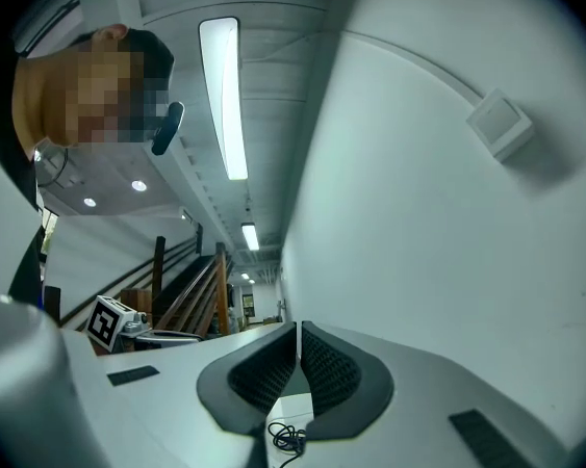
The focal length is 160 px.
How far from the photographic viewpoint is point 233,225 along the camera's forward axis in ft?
9.491

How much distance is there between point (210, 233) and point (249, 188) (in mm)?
1178

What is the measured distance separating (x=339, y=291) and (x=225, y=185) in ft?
6.108

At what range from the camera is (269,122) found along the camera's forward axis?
4.117 ft

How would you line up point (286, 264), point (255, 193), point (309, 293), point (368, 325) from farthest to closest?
1. point (286, 264)
2. point (255, 193)
3. point (309, 293)
4. point (368, 325)

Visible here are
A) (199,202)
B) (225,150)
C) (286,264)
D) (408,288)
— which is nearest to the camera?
(408,288)

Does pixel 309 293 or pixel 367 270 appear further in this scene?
pixel 309 293

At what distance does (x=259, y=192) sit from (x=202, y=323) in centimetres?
197.9

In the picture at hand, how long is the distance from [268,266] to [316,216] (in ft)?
11.870

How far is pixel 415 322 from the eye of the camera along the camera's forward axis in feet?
1.018

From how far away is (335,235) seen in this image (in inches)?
31.97

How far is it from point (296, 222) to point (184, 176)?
50.41 inches

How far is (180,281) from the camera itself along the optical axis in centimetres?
318.6

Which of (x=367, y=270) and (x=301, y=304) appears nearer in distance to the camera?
(x=367, y=270)

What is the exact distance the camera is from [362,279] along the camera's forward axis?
576 millimetres

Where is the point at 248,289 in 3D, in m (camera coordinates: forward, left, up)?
(4.594, 1.404, -1.718)

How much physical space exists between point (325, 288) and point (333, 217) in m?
0.496

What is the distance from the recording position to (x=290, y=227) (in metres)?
2.114

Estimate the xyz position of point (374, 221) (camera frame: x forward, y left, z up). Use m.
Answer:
(0.498, -0.276, 0.047)

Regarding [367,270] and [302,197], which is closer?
[367,270]

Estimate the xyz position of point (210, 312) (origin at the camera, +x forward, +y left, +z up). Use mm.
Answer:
(2142, 1312, -1220)

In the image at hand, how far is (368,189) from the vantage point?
51.1cm

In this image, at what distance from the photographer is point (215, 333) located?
7.060 feet
